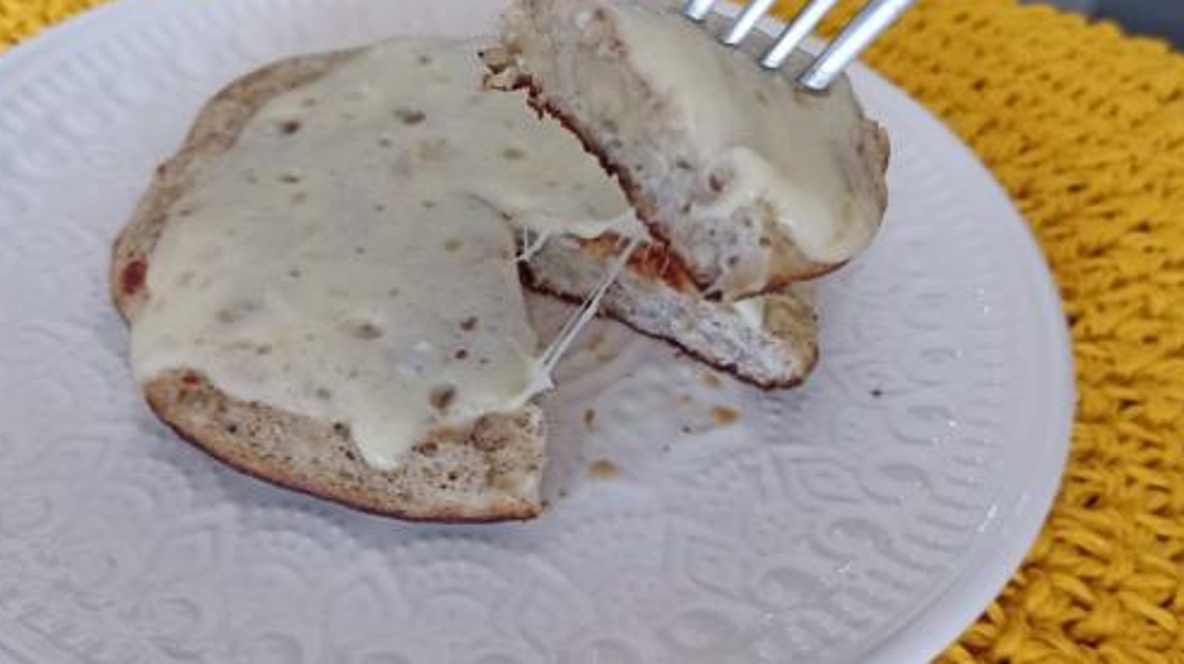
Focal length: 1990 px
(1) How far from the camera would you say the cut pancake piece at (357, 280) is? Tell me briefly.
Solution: In this image, the depth of the cut pancake piece at (357, 280) is roughly 32.6 centimeters.
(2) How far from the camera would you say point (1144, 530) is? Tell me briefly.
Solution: In this image, the depth of point (1144, 530) is roughly 32.8 centimeters.
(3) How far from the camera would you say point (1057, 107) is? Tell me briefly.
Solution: In this image, the depth of point (1057, 107) is roughly 41.7 centimeters.
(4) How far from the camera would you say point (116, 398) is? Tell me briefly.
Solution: In this image, the depth of point (116, 398) is roughly 32.9 centimeters.
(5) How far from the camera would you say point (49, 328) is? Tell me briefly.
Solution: In this image, the depth of point (49, 328) is roughly 33.8 centimeters.
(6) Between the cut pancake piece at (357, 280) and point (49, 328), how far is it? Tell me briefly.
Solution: Point (49, 328) and the cut pancake piece at (357, 280) are 5.6 centimeters apart.
